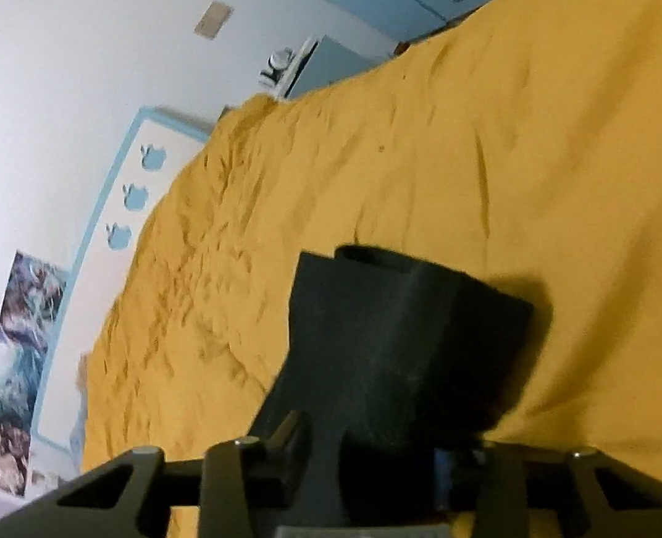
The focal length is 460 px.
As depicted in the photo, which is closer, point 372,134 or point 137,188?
point 372,134

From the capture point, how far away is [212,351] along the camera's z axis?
1.706 feet

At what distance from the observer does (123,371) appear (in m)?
1.243

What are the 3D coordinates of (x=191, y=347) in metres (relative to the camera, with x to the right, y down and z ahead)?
(-0.207, 0.112, 0.657)

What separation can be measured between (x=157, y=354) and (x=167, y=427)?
0.446 metres

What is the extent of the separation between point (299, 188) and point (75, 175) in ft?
4.956

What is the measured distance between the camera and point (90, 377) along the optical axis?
1369mm

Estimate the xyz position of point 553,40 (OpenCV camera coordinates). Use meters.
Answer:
(0.090, -0.098, 0.162)

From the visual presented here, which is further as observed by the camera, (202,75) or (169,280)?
(202,75)

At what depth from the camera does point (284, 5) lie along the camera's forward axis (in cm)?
170.0

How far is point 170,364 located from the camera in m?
0.842

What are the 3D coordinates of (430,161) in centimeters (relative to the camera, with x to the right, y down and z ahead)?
(4.7, -5.3, 21.8)

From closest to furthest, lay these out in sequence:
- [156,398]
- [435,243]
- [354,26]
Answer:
[435,243], [156,398], [354,26]

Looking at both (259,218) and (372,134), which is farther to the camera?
(259,218)

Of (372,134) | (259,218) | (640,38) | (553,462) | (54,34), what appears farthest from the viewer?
(54,34)

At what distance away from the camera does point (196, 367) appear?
0.571 m

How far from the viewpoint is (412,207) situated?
221 mm

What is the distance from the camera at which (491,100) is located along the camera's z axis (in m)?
0.187

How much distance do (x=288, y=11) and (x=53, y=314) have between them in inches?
60.70

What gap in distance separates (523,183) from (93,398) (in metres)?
1.482

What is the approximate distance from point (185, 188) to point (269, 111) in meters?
0.317

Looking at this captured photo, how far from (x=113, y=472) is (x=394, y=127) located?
256mm

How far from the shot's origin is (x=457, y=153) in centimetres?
19.7
